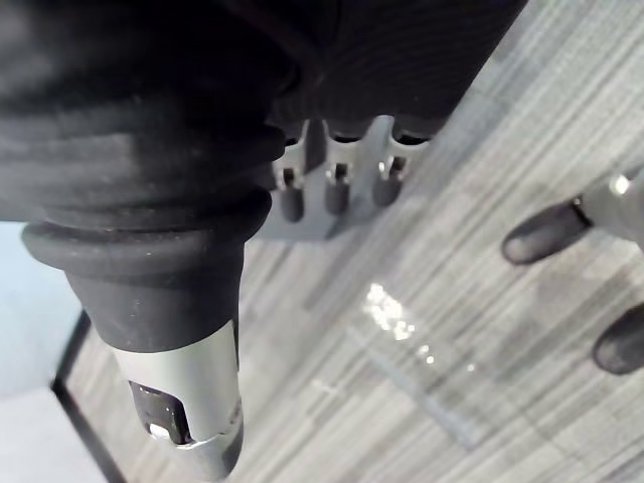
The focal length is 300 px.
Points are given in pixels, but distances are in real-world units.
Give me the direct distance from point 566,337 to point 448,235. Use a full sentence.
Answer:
Point 448,235 lies at a distance from point 566,337 of about 0.237 meters.
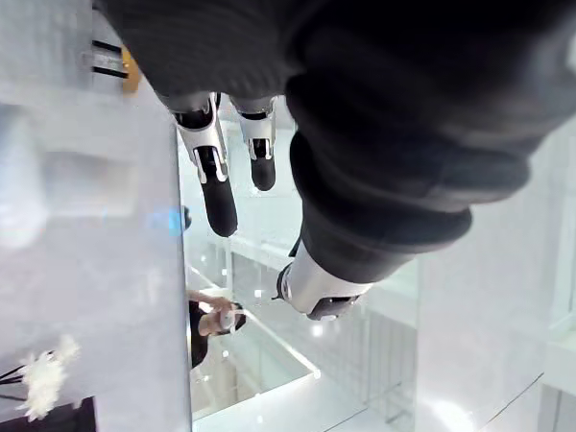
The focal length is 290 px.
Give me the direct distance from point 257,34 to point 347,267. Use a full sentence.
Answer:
Point 347,267 lies at a distance from point 257,34 of about 0.075 meters.
